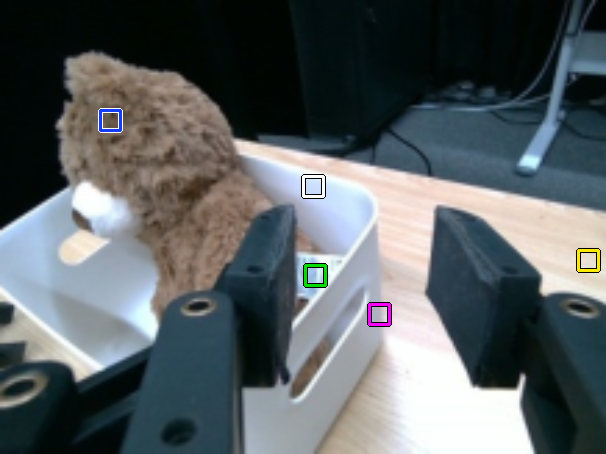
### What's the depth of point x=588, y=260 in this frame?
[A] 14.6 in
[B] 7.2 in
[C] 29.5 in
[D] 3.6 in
[A] 14.6 in

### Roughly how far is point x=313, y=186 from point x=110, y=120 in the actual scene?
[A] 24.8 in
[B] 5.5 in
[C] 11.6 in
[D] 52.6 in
[B] 5.5 in

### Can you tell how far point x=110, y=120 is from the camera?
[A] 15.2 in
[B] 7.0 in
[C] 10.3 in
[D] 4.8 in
[C] 10.3 in

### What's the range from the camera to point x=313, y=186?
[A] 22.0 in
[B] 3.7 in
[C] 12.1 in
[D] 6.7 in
[C] 12.1 in

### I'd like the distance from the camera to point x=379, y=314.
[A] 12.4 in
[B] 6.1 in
[A] 12.4 in

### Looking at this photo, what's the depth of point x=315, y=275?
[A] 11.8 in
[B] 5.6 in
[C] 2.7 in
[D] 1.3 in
[A] 11.8 in

